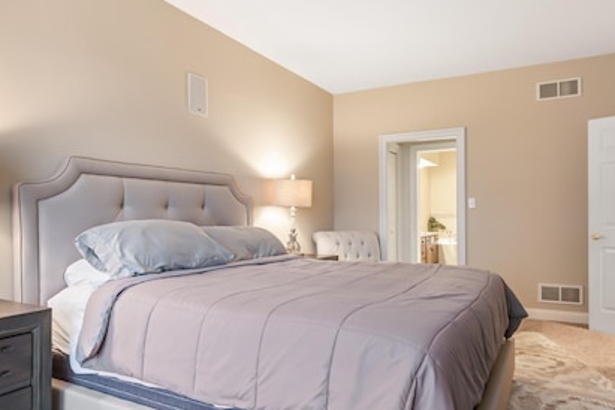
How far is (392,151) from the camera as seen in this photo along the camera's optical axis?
234 inches

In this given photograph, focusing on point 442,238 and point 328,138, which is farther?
point 442,238

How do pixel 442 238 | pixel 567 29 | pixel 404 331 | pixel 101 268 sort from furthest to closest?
pixel 442 238, pixel 567 29, pixel 101 268, pixel 404 331

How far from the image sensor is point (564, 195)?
4.75 metres

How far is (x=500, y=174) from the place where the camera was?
502 centimetres

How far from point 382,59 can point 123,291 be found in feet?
11.8

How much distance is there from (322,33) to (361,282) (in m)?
2.48

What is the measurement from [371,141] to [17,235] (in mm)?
4179

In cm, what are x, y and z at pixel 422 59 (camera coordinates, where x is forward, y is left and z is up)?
(466, -111, 141)

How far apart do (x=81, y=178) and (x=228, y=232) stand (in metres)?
1.00

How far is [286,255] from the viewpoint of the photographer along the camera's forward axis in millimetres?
3438

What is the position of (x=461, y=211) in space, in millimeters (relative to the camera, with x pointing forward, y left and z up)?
(5165, -1685, -91)

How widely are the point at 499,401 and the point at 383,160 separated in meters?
3.92

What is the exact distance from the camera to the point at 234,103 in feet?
13.1

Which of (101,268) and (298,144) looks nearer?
(101,268)

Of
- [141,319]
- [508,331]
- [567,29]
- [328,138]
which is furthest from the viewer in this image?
[328,138]

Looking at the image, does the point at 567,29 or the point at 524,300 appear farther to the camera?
the point at 524,300

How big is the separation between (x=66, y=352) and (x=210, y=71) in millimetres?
2462

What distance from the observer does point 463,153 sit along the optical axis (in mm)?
5160

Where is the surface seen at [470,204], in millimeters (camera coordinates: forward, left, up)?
(5141, -1771, -9)

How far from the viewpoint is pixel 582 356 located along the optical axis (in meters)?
3.49

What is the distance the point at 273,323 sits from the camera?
4.85 ft

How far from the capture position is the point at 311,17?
3637 millimetres
